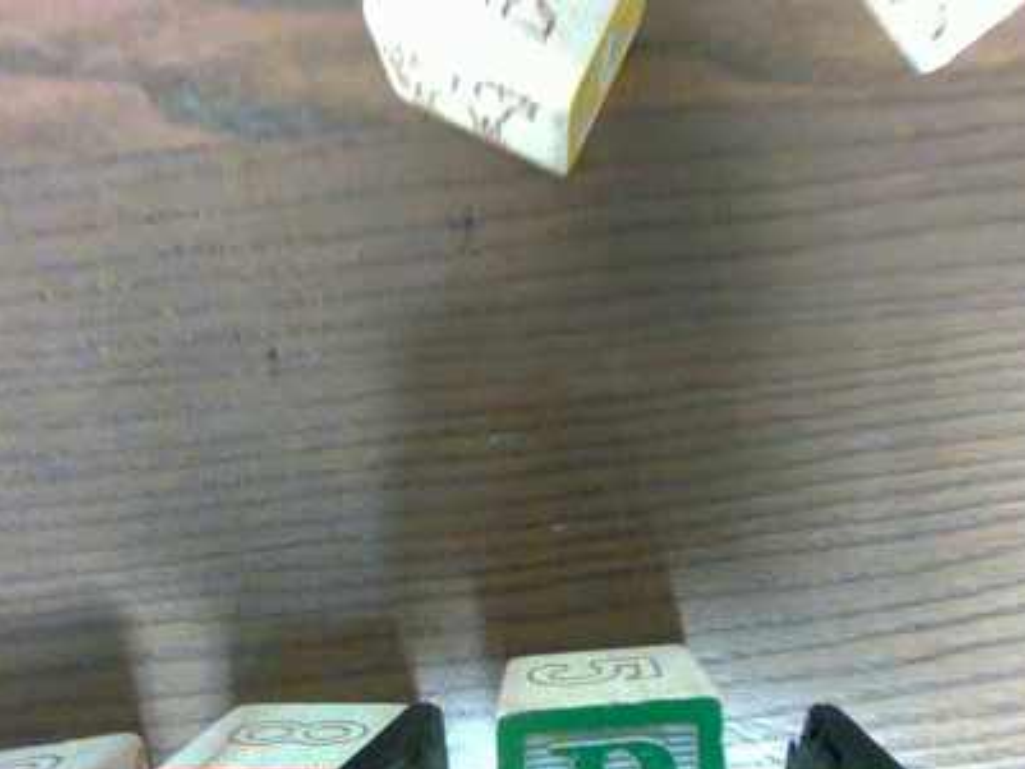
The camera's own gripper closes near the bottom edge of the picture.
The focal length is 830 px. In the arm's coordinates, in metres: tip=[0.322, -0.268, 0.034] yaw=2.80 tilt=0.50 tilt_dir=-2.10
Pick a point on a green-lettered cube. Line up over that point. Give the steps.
Green-lettered cube: pixel (612, 714)
Going straight down, the gripper lands at: (597, 723)
Offset right in the image ~ 0.002 m
Offset up in the image ~ 0.002 m
Image right, in the arm's axes = (cos(yaw), sin(yaw)) = (cos(2.80), sin(2.80)) = (-0.942, 0.335)
Image up, in the arm's axes = (-sin(yaw), cos(yaw)) = (-0.335, -0.942)
Move = offset right * image right + offset up * image up = 0.002 * (-0.942, 0.335) + 0.002 * (-0.335, -0.942) = (-0.003, -0.001) m
Target = tip + move = (0.322, -0.268) + (-0.003, -0.001) = (0.319, -0.269) m
Distance to move = sqrt((-0.003)**2 + (-0.001)**2) = 0.003 m
Lined up already (within 0.02 m)? 0.003 < 0.02, so yes
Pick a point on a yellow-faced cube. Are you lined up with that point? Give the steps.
Yellow-faced cube: pixel (502, 65)
Going straight down, the gripper lands at: (597, 723)
Offset right in the image ~ -0.014 m
Offset up in the image ~ 0.085 m
Image right, in the arm's axes = (cos(yaw), sin(yaw)) = (cos(2.80), sin(2.80)) = (-0.942, 0.335)
Image up, in the arm's axes = (-sin(yaw), cos(yaw)) = (-0.335, -0.942)
Move = offset right * image right + offset up * image up = -0.014 * (-0.942, 0.335) + 0.085 * (-0.335, -0.942) = (-0.015, -0.085) m
Target = tip + move = (0.322, -0.268) + (-0.015, -0.085) = (0.307, -0.353) m
Distance to move = sqrt((-0.015)**2 + (-0.085)**2) = 0.086 m
Lined up (within 0.02 m)? 0.086 >= 0.02, so no
